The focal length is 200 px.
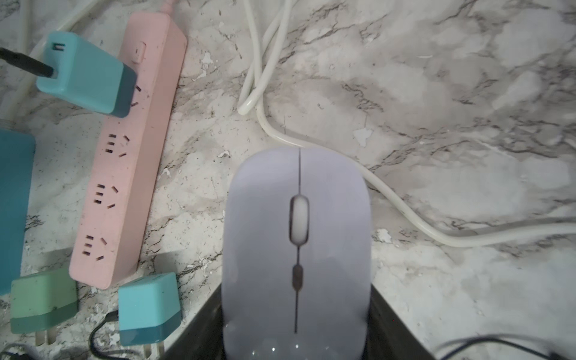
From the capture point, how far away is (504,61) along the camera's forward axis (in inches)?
6.39

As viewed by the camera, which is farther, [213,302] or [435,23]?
[435,23]

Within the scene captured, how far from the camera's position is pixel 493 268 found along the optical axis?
0.154m

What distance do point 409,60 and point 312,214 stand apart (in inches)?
6.93

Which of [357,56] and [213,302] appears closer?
[213,302]

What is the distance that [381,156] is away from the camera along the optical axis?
0.170m

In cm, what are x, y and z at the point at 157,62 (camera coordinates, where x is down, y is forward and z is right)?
(-9.4, 17.5, -11.5)

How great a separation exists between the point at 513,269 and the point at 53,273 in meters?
0.388

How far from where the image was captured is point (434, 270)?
0.522 ft

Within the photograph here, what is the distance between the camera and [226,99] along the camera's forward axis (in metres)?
0.193

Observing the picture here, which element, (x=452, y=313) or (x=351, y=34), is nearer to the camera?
(x=452, y=313)

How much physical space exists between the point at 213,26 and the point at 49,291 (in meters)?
0.274

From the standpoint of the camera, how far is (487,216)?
6.17 inches

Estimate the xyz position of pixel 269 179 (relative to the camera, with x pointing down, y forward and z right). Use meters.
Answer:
(0.000, 0.073, -0.007)

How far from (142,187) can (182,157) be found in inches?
1.62

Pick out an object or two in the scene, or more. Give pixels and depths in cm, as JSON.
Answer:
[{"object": "wireless mouse", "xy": [296, 243], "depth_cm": 6.8}, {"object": "marble table", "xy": [451, 93], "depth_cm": 16.6}]

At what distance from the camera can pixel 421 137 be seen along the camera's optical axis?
0.167 m

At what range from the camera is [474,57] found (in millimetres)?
166
